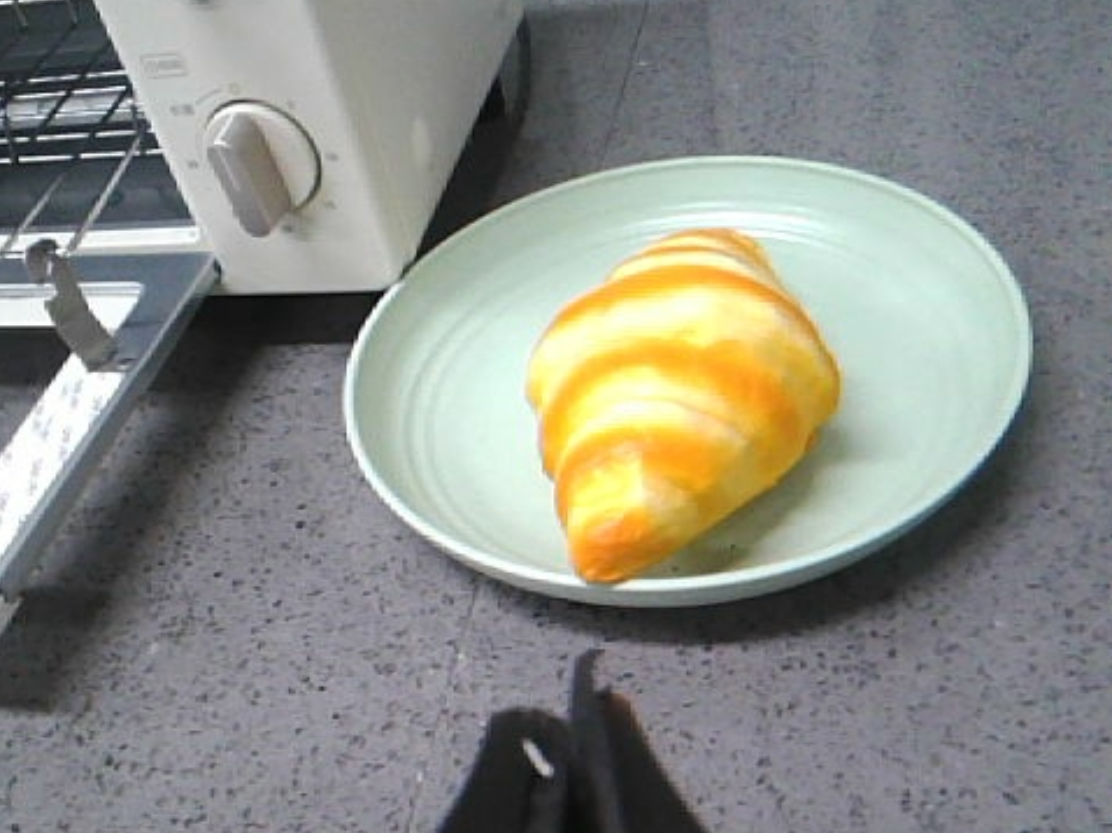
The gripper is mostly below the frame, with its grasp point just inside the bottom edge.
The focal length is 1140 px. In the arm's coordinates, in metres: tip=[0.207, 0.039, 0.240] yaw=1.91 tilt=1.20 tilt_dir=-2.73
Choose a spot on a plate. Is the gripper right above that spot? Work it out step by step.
Plate: at (922, 324)
Where the gripper would land: below the picture
Error right in the picture ≈ 0.089 m
Error up in the picture ≈ 0.223 m
Picture right, in the arm's axes = (cos(yaw), sin(yaw)) = (cos(1.91), sin(1.91)) = (-0.333, 0.943)
Picture up, in the arm's axes = (-sin(yaw), cos(yaw)) = (-0.943, -0.333)
Move = error right × picture right + error up × picture up = 0.089 × (-0.333, 0.943) + 0.223 × (-0.943, -0.333) = (-0.240, 0.010) m
Goal = tip + move = (0.207, 0.039) + (-0.240, 0.010) = (-0.033, 0.049) m
Distance to move = √((-0.240)² + 0.010²) = 0.240 m
Lined up (within 0.02 m)? 0.240 ≥ 0.02, so no
